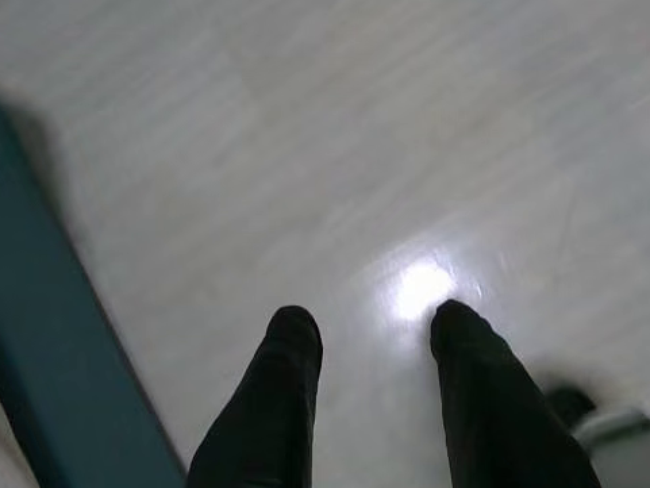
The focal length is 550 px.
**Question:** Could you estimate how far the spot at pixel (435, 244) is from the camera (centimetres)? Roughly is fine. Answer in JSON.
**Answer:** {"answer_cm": 63}

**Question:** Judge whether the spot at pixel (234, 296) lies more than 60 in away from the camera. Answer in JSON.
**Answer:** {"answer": false}

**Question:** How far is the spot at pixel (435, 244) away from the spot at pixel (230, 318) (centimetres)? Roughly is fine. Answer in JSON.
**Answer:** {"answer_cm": 27}

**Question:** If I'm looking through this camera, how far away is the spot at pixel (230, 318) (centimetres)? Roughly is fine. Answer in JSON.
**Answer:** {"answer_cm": 69}

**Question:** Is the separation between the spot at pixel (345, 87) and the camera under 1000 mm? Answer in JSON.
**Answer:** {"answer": true}

